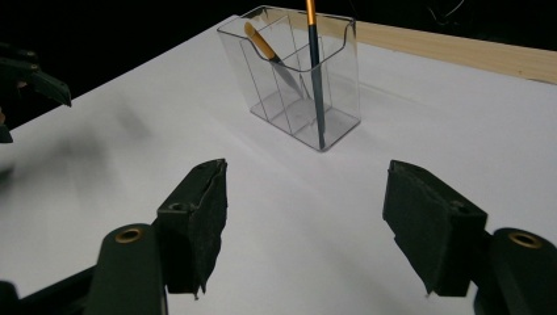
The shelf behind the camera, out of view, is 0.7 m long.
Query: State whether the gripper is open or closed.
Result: Open
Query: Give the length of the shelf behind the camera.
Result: 0.7 m
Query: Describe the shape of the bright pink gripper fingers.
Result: The gripper fingers are dark, not bright pink, and they look blocky.
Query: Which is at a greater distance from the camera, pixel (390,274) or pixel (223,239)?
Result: pixel (223,239)
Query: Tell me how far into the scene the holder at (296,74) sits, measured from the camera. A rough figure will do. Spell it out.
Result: twenty-two centimetres
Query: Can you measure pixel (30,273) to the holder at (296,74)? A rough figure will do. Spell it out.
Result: thirty centimetres
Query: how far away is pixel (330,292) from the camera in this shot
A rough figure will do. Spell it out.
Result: eighteen centimetres
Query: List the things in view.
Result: Clear divided container, two slender tools, white surface, wooden strip, dark gripper fingers
